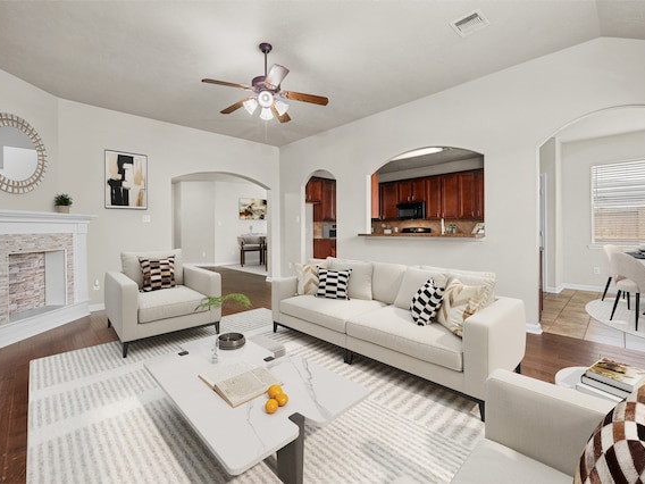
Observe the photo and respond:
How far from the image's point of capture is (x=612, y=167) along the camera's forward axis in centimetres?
557

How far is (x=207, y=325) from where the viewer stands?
3.45m

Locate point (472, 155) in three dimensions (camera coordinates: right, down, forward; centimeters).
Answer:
(322, -186, 684)

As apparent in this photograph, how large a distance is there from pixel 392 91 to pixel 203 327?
379 centimetres

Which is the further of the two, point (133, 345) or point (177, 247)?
point (177, 247)

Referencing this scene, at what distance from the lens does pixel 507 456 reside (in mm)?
1101

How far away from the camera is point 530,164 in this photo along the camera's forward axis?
3.48 meters

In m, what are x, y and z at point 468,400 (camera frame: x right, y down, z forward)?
(0.98, 1.07, 2.16)

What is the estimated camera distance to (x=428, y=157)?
665 centimetres

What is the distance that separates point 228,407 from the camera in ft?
5.00

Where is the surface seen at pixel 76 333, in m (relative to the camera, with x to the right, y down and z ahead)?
(-2.78, 1.03, 3.52)

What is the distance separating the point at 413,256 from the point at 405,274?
1736mm

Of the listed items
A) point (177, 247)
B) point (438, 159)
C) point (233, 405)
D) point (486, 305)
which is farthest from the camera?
point (177, 247)

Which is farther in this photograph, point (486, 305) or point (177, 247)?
point (177, 247)

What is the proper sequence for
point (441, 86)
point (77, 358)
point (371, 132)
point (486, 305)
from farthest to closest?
point (371, 132)
point (441, 86)
point (77, 358)
point (486, 305)

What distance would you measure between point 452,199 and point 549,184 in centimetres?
177

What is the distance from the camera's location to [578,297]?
525 cm

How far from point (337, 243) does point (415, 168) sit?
3.65 meters

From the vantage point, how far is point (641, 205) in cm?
534

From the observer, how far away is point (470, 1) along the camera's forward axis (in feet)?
8.23

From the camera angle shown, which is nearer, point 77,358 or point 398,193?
point 77,358

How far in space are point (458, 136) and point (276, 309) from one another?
309 centimetres

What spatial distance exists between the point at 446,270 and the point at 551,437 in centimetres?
169
